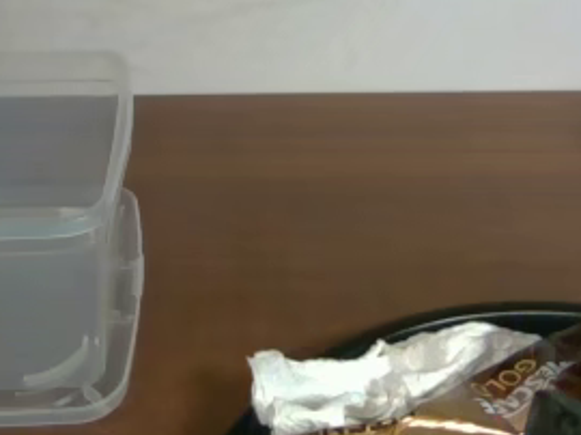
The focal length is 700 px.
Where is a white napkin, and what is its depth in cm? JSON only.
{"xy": [319, 395], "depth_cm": 27.4}
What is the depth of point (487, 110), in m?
0.589
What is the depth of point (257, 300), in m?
0.382
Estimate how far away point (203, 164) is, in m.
0.514
